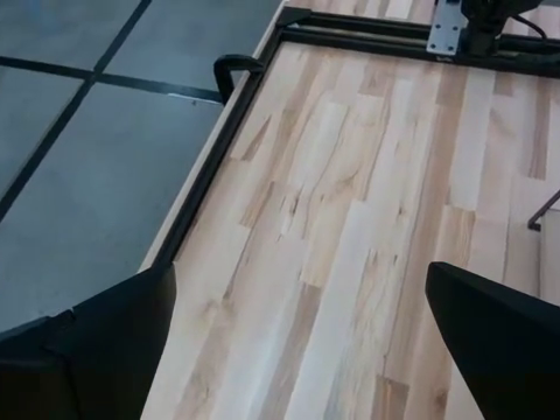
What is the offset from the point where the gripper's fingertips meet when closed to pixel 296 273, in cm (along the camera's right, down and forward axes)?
(1.8, 7.1, 43.5)

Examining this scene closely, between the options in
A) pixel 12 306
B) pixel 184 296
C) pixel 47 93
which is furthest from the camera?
pixel 47 93

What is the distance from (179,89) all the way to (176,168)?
1.706 feet

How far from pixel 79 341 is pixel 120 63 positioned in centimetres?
239.0

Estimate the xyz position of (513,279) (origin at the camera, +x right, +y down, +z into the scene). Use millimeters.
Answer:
(311, 93, 508)

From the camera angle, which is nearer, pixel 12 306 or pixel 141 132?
pixel 12 306

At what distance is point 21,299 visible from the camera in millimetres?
1453

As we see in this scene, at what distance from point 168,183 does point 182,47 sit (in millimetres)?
935

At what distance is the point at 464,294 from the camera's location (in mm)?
90

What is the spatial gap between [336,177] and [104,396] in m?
0.57

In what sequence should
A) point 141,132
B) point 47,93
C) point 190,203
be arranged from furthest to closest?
1. point 47,93
2. point 141,132
3. point 190,203

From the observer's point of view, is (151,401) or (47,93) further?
(47,93)

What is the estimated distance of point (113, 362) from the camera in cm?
7.1

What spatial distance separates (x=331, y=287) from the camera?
528 mm

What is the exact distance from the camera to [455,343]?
95 millimetres

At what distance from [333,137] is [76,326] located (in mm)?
628

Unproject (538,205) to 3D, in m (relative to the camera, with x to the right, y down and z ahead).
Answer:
(0.376, -0.006, 0.559)

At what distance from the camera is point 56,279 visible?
1.48m

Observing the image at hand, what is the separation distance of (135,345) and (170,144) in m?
1.79

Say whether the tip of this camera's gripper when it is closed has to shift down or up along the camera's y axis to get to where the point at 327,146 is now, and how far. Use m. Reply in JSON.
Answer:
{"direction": "up", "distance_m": 0.129}

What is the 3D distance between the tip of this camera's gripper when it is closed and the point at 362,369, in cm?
41.5

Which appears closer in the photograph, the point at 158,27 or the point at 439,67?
the point at 439,67

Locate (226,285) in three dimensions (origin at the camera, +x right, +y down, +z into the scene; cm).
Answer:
(-7.7, 10.9, 54.5)

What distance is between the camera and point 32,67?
7.216ft

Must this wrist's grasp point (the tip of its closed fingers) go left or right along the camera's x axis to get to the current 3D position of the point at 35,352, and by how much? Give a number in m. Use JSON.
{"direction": "left", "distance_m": 0.044}

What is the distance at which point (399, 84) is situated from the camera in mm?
710

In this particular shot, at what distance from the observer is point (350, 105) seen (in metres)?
0.70
